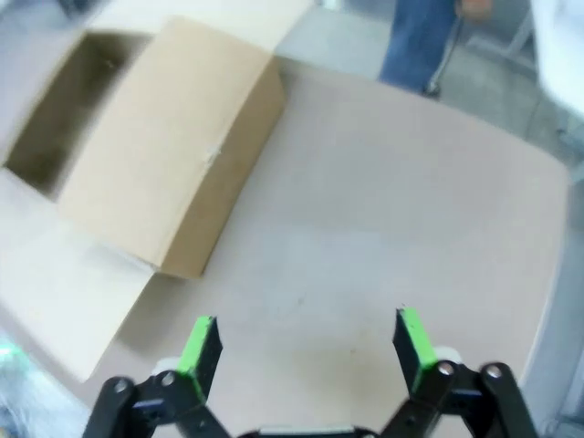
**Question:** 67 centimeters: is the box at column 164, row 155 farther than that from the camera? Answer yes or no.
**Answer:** no

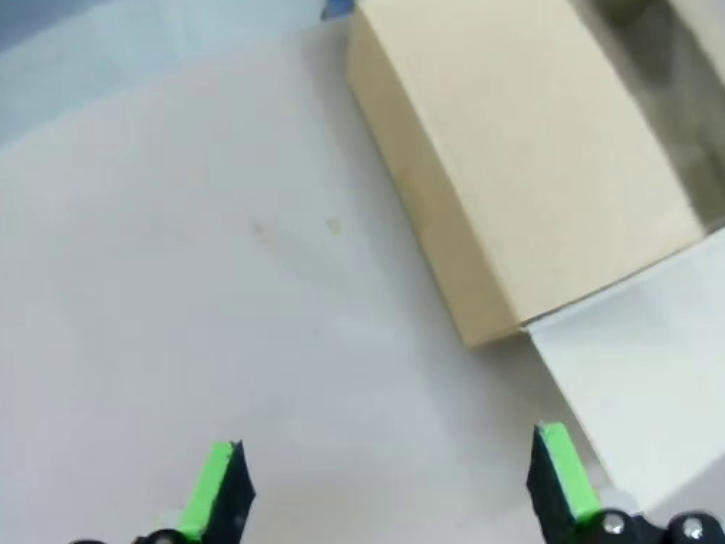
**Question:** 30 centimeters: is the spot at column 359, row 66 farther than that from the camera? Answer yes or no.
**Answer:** yes

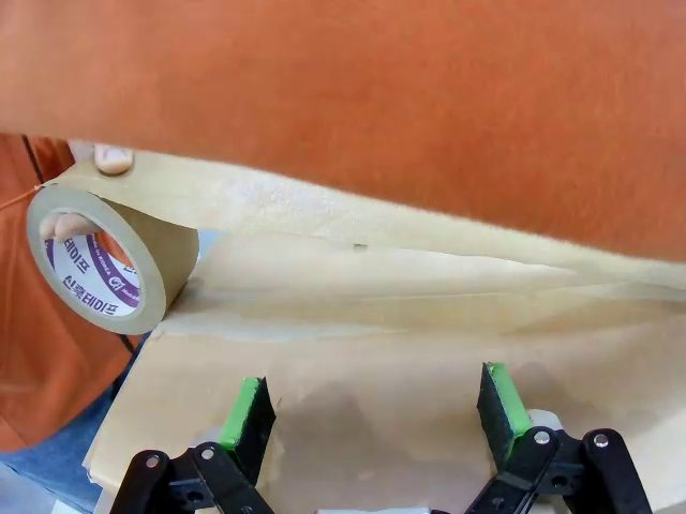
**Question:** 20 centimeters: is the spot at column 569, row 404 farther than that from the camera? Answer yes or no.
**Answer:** no

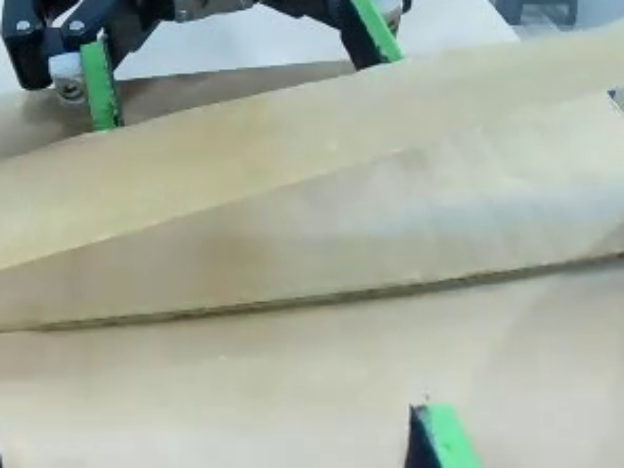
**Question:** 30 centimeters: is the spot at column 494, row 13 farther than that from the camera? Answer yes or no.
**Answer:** yes

